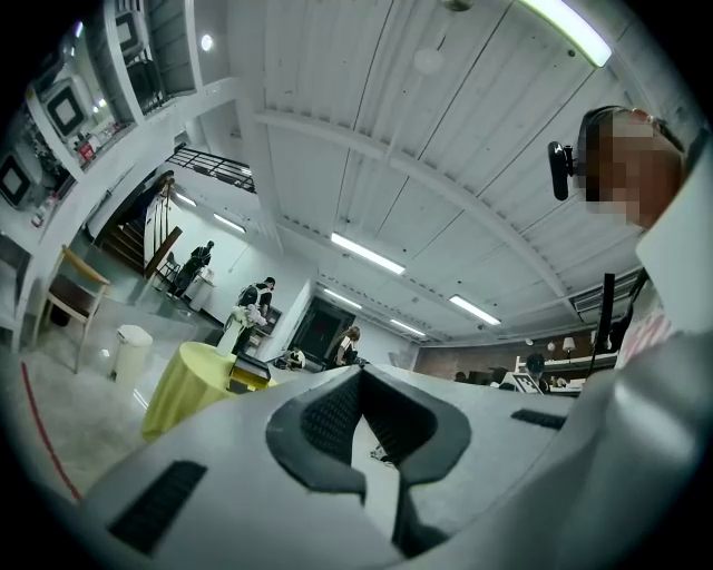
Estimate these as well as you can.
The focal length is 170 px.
The z-distance from the camera to the spot at pixel x=276, y=254 is 4.47 meters.
The z-distance from the camera to the spot at pixel x=295, y=184 is 2.46 meters.
The z-distance from the camera to the spot at pixel x=435, y=295 is 3.61 meters.
The z-distance from the camera to the spot at pixel x=372, y=173 is 1.87 meters.
